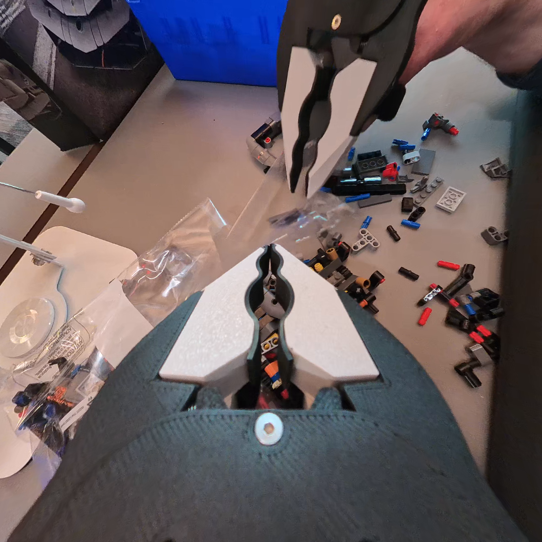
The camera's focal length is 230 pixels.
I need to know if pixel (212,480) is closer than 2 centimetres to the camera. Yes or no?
No.

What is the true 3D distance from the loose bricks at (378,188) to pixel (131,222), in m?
0.286 metres.

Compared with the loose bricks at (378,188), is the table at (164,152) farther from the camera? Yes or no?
Yes.

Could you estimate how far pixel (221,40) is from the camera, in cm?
28.7 centimetres.

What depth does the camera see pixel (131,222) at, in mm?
280 millimetres.

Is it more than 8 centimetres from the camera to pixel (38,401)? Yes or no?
Yes.

